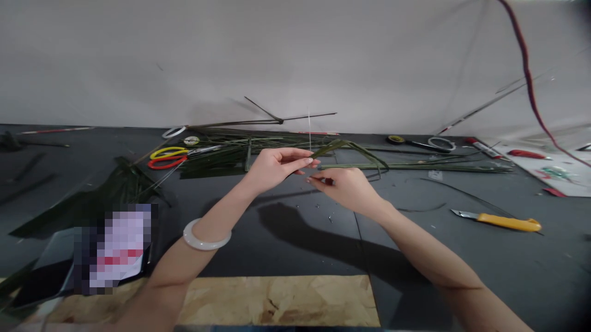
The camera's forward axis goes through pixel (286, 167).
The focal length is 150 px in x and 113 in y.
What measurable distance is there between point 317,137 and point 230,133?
12.76 inches

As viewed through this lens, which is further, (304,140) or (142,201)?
(304,140)

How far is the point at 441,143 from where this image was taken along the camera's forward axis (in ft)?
1.868

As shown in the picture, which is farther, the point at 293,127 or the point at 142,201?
the point at 293,127

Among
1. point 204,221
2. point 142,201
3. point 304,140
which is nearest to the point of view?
point 204,221

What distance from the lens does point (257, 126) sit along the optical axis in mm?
541

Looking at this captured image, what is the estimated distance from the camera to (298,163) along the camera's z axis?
214 mm

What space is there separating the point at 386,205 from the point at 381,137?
49.8 centimetres

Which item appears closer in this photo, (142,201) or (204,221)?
(204,221)

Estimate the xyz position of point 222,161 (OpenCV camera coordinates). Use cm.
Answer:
(-18.9, -2.3, 43.2)

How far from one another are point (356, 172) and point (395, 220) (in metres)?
0.101

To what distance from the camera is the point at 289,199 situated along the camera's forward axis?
36.7 centimetres

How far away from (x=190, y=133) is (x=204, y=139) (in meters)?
0.088

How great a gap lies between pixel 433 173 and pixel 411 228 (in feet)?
1.271

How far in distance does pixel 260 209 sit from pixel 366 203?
0.772 feet

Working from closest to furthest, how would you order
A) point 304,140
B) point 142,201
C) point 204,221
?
1. point 204,221
2. point 142,201
3. point 304,140

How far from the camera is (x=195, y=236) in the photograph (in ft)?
0.663

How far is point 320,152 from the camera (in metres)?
0.219

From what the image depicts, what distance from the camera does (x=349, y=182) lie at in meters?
0.200

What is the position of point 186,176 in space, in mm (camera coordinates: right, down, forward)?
(-286, 34, 418)

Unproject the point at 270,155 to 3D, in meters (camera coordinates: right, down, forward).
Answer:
(-0.022, -0.023, 0.208)

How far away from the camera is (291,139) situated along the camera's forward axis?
0.515 m

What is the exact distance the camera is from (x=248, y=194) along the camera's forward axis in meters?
0.197
